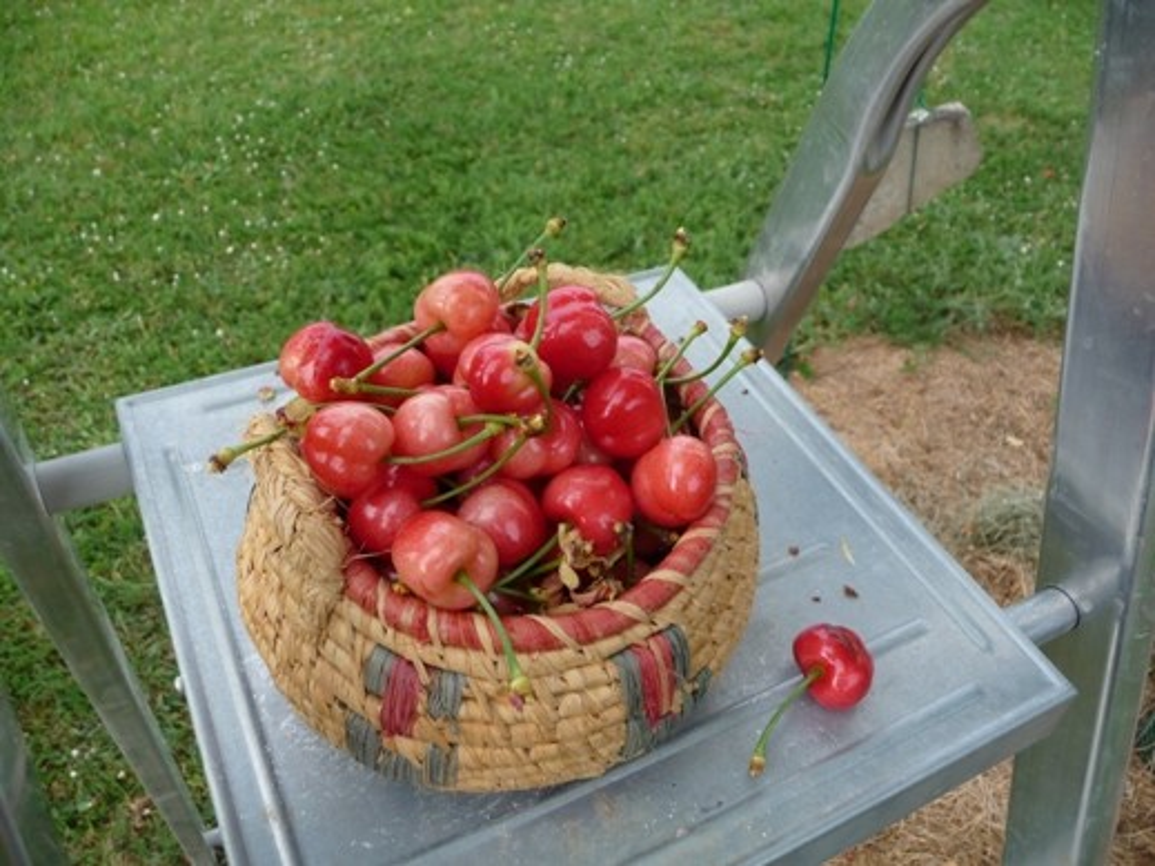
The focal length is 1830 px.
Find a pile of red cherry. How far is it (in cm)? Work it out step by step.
Pixel: (499, 441)
Edge pixels: (219, 455), (713, 486)
Span in pixels = sqrt((713 - 219)**2 + (486 - 455)**2) = 495 px
Actual span ~ 14.1 cm
Distance from the camera = focal length * actual span / span in pixels = 1830 * 14.1 / 495 = 52.1 cm
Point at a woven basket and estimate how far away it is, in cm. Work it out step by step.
Pixel: (457, 657)
Edge pixels: (257, 640), (742, 626)
Span in pixels = sqrt((742 - 257)**2 + (640 - 626)**2) = 485 px
Actual span ~ 13.3 cm
Distance from the camera = focal length * actual span / span in pixels = 1830 * 13.3 / 485 = 50.2 cm
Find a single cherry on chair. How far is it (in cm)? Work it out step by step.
Pixel: (822, 677)
Edge pixels: (751, 773), (857, 633)
Span in pixels = sqrt((857 - 751)**2 + (773 - 633)**2) = 176 px
Actual span ~ 5.4 cm
Distance from the camera = focal length * actual span / span in pixels = 1830 * 5.4 / 176 = 56.1 cm
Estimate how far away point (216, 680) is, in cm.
57.3
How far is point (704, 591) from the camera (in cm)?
51.2
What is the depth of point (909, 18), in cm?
66.1
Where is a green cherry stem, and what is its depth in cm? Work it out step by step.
Pixel: (506, 644)
Edge pixels: (466, 573), (526, 695)
Span in pixels = sqrt((526 - 466)**2 + (695 - 573)**2) = 136 px
Actual span ~ 3.5 cm
Distance from the camera = focal length * actual span / span in pixels = 1830 * 3.5 / 136 = 47.1 cm
